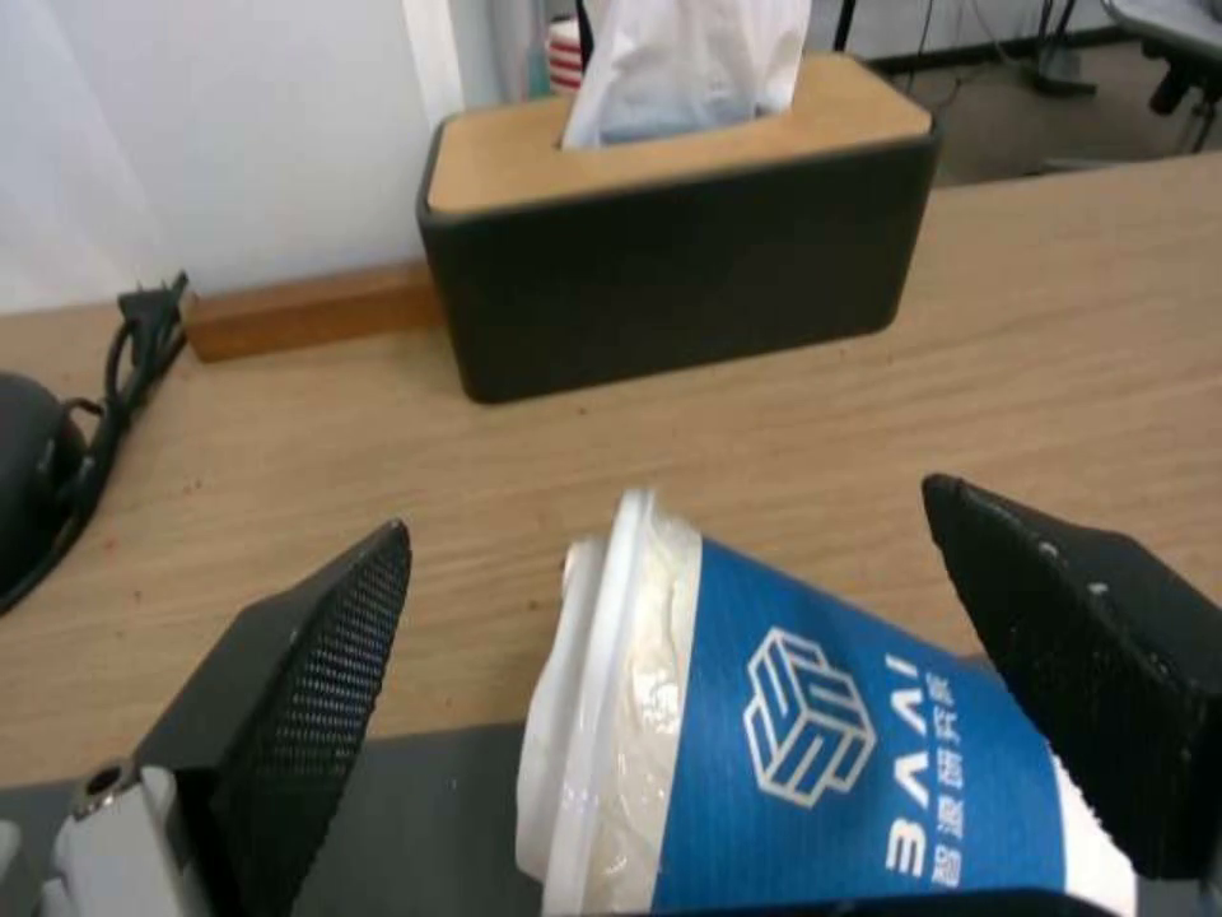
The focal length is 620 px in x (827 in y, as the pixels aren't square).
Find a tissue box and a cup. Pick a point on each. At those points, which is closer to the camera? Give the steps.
Tissue box: pixel (676, 241), depth ≈ 29.5 cm
Cup: pixel (815, 739), depth ≈ 13.7 cm
Compare the depths: 13.7 < 29.5
Closer to the camera: cup
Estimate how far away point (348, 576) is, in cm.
9.7
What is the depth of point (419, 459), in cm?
31.6
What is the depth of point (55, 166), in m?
0.338
